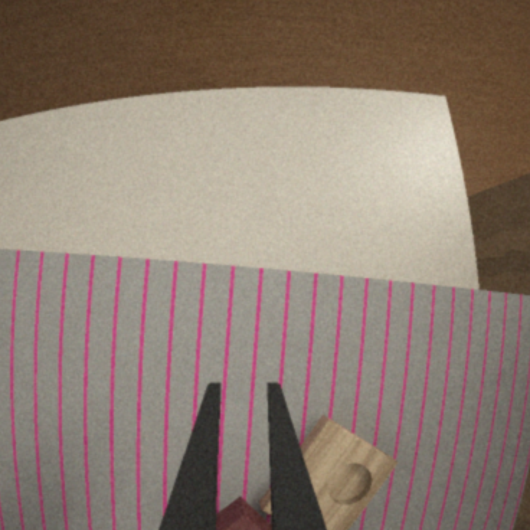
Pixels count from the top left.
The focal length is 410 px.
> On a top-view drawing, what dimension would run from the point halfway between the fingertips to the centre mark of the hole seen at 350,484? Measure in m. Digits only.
0.114
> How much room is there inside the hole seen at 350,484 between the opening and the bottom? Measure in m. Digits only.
0.007
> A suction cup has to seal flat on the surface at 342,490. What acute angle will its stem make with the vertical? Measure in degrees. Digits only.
0
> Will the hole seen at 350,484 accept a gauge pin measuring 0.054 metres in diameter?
no
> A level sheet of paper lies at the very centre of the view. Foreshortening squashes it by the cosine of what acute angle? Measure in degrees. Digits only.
10
